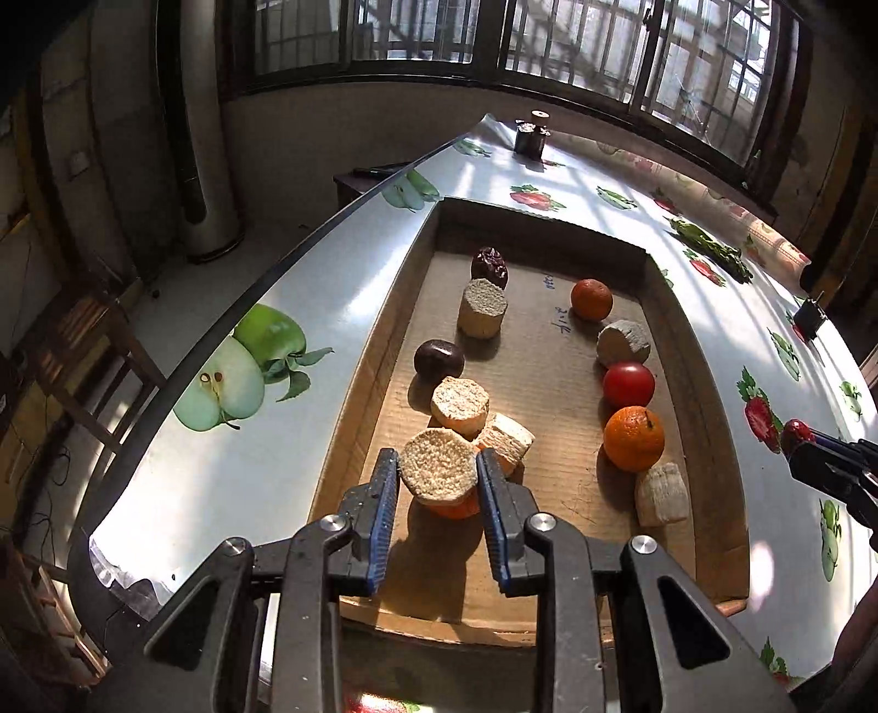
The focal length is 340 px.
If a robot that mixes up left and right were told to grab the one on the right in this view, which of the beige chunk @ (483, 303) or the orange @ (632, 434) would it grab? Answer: the beige chunk
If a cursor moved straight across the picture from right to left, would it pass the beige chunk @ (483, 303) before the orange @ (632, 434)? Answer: no
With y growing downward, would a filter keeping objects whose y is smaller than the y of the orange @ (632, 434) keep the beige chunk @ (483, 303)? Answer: yes
